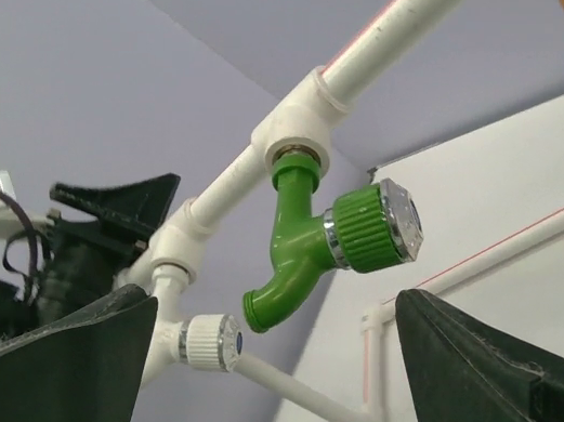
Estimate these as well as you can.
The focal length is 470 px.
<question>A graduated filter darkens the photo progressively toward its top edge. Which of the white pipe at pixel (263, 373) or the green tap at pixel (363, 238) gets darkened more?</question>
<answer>The green tap.</answer>
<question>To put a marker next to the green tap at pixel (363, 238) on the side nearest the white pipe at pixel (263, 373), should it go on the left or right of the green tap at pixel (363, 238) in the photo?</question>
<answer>Left.</answer>
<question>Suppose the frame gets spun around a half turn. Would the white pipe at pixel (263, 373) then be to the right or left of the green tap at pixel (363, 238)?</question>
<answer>Right.</answer>
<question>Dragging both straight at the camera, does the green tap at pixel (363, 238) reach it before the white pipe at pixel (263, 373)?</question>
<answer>Yes.</answer>
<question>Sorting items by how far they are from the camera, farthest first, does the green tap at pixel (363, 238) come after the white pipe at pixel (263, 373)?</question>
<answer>Yes.</answer>
